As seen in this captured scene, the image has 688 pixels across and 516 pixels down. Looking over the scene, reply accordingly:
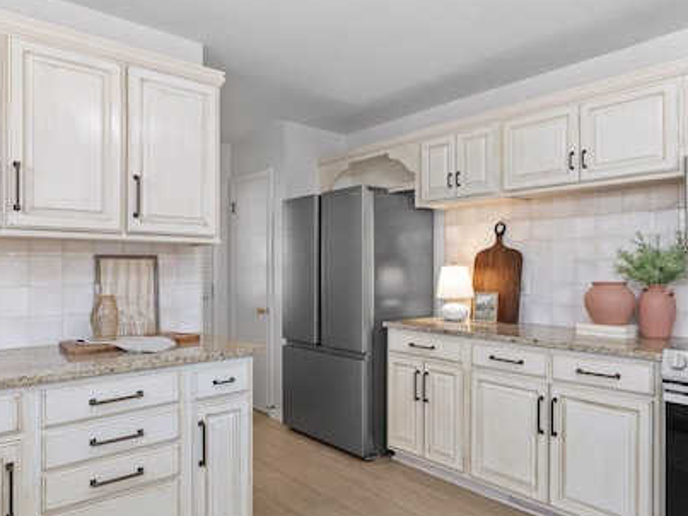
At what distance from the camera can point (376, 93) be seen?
11.9 ft

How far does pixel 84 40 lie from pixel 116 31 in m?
0.48

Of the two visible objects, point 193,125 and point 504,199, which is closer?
point 193,125

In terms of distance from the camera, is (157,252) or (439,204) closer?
(157,252)

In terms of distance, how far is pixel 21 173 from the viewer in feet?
6.54

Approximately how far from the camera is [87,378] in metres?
1.85

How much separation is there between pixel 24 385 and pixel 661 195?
306 cm

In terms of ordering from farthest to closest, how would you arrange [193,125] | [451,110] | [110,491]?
[451,110] > [193,125] > [110,491]

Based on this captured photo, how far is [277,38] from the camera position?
2770mm

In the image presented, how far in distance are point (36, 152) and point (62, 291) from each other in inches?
25.9

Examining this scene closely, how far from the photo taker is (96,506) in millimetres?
1862

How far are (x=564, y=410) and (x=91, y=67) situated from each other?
8.73 ft

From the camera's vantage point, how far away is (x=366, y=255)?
134 inches

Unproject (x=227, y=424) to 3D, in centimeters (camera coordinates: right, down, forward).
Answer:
(-51, 73, 222)

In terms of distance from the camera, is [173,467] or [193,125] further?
[193,125]

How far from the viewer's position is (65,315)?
2351 mm

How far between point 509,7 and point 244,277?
3096 mm

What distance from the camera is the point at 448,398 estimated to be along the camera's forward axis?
119 inches

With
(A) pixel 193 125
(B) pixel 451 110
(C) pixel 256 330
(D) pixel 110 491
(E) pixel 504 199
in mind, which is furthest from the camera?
(C) pixel 256 330

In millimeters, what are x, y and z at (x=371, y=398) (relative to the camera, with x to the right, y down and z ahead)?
(182, 949, 3433)

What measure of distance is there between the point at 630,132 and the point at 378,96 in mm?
1721

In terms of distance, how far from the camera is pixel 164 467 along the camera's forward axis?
2.03 meters

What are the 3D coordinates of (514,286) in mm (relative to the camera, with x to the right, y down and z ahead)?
(1095, 182, 3301)
